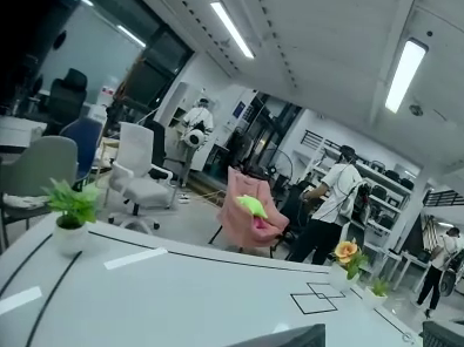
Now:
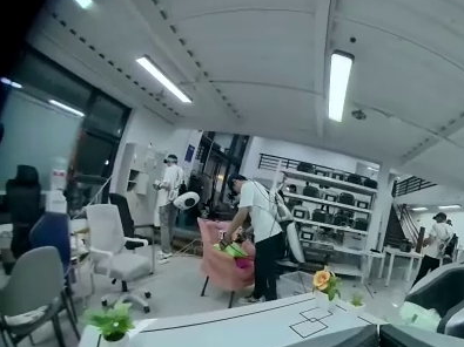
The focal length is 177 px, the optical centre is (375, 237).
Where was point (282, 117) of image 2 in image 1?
[338, 97]
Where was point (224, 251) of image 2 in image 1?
[246, 206]
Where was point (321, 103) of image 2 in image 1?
[381, 90]
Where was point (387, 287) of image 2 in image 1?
[393, 292]
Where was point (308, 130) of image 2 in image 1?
[360, 115]
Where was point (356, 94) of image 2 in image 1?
[418, 89]
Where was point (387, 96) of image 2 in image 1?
[448, 100]
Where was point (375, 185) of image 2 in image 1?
[411, 187]
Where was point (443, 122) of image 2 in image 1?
out of view
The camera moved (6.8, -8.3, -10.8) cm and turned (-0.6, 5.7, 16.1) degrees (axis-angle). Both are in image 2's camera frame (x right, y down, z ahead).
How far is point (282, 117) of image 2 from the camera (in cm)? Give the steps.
In image 1: (338, 97)
Lens distortion: too large to triangulate
Estimated depth ≈ 291.3 cm
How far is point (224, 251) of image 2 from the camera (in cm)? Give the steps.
In image 1: (246, 206)
Lens distortion: too large to triangulate
Estimated depth ≈ 151.1 cm
